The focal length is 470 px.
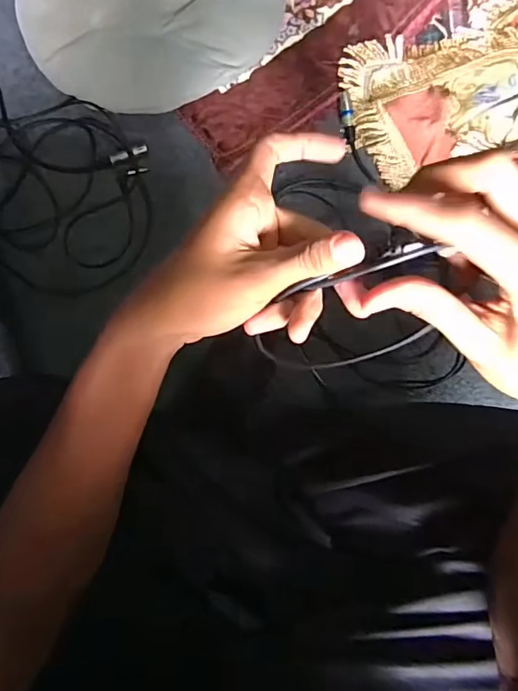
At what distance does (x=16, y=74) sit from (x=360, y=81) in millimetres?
519

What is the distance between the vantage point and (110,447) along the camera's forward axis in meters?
0.311

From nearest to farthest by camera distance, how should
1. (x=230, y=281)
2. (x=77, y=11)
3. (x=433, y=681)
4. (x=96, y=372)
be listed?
(x=230, y=281), (x=96, y=372), (x=433, y=681), (x=77, y=11)

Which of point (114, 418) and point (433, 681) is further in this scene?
point (433, 681)

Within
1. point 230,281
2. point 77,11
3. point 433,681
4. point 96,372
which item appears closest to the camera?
point 230,281

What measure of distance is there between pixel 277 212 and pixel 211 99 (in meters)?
0.471

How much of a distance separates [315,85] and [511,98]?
261mm

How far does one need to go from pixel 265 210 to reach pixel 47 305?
0.472 m

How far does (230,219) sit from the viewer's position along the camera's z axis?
24.1 centimetres

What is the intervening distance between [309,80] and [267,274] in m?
0.520

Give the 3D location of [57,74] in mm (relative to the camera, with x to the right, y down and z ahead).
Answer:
(-296, -397, 631)

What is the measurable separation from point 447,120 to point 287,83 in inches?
9.02

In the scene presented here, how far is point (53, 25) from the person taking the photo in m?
0.591

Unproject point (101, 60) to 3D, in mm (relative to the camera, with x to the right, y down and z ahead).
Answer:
(-225, -406, 611)

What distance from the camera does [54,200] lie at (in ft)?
2.128

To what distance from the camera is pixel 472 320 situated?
235mm

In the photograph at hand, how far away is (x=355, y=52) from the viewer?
2.053 ft

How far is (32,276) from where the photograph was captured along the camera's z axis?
0.624 metres

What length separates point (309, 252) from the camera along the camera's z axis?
0.799 ft

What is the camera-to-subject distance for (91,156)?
2.138 feet

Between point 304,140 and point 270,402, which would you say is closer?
point 304,140

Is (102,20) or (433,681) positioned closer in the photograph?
(433,681)

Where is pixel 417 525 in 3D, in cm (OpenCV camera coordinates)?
(14.1, 15.5, 45.7)
